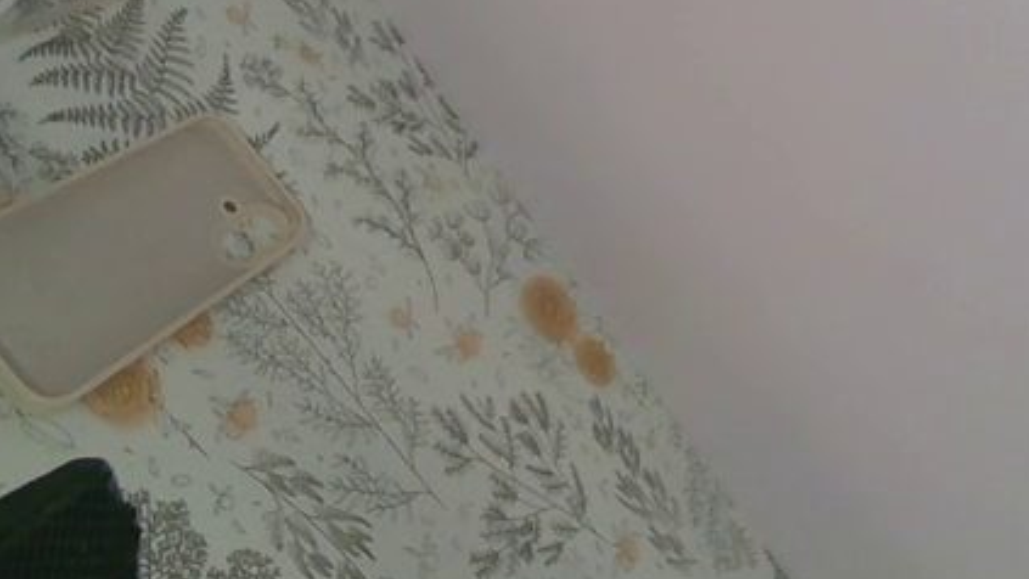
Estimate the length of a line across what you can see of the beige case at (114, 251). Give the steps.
True size ≈ 7.6 cm
Endpoints: (66, 180), (171, 333)
Apparent size = √((171 − 66)² + (333 − 180)²) = 186 px
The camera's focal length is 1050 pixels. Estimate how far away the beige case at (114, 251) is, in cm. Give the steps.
Distance from the camera = focal length × true size / apparent size = 1050 × 7.6 / 186 = 42.9 cm
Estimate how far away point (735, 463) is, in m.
0.616
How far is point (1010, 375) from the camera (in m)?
0.515
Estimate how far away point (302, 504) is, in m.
0.435
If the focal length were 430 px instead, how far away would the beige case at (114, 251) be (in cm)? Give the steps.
Distance from the camera = focal length × true size / apparent size = 430 × 7.6 / 186 = 17.6 cm
